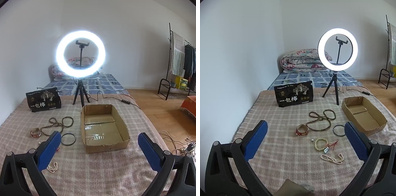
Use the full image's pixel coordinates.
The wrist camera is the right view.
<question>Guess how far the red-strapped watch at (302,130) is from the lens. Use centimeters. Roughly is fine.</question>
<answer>42</answer>
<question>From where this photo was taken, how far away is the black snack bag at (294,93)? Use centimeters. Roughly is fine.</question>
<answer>58</answer>
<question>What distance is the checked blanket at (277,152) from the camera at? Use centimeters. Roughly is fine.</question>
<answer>33</answer>
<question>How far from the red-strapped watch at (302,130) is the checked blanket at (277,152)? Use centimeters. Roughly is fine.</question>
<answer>16</answer>
